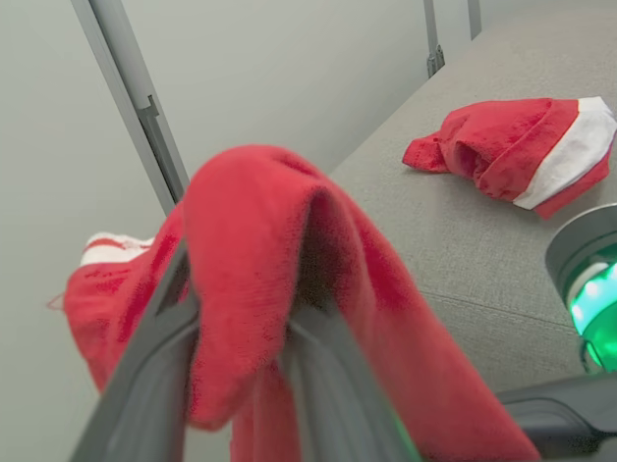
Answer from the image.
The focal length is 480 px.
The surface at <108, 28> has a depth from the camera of 64.7 cm.
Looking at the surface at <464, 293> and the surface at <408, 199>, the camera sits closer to the surface at <464, 293>.
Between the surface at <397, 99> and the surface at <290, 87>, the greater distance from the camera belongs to the surface at <397, 99>.
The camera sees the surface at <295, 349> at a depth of 7.5 cm.
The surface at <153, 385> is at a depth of 6.8 cm.
